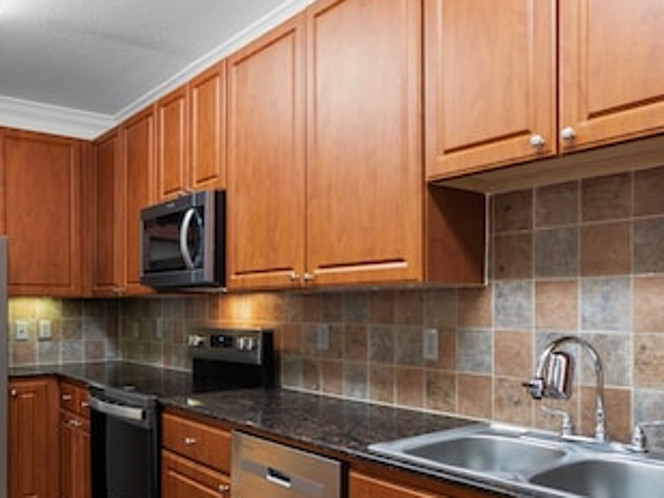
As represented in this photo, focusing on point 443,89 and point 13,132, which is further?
point 13,132

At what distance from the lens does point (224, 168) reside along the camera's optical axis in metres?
2.82

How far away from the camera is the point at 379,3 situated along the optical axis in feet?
6.94

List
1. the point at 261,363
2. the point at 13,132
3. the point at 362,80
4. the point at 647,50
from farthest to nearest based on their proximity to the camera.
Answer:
the point at 13,132 → the point at 261,363 → the point at 362,80 → the point at 647,50

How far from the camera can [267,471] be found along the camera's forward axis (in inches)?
76.6

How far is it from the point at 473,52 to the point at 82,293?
9.88 ft

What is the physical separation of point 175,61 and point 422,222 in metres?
1.94

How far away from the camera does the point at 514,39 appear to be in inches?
66.4

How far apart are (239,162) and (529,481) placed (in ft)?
5.74

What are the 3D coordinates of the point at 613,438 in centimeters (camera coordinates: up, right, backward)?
(-52, 77, -174)

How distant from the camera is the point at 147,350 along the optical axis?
4154 millimetres

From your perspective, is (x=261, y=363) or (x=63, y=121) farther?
(x=63, y=121)

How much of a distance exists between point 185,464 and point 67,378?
151cm

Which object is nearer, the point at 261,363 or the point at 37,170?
the point at 261,363

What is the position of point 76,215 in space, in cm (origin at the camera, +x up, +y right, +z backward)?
(19, -153, -401)

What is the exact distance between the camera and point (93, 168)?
13.4ft

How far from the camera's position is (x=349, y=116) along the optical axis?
2.19 m

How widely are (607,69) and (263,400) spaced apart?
68.1 inches

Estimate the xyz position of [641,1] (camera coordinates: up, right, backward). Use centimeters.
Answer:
(52, 65, -143)

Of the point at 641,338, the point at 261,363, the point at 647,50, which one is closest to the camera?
the point at 647,50

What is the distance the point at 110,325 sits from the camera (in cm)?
447

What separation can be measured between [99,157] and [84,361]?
134cm

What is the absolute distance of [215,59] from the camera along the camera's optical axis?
3.23 meters
